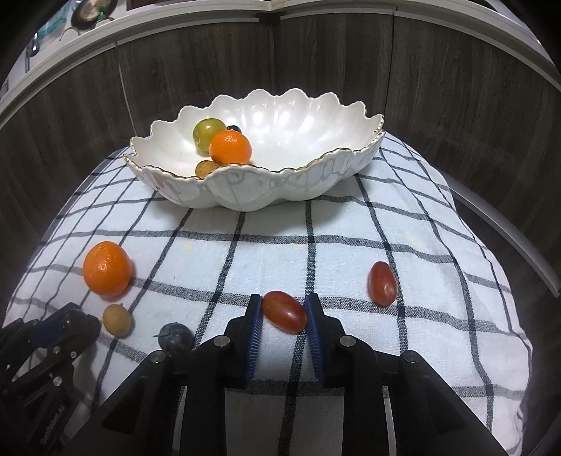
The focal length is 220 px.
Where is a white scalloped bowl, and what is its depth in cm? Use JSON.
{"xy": [302, 182], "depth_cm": 13.8}
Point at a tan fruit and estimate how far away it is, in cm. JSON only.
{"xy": [206, 167], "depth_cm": 20.1}
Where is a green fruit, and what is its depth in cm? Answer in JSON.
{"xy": [209, 131], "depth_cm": 23.6}
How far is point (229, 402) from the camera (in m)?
0.089
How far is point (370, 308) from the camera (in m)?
0.124
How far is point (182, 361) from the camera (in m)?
0.066
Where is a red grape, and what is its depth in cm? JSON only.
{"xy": [285, 311], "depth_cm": 11.3}
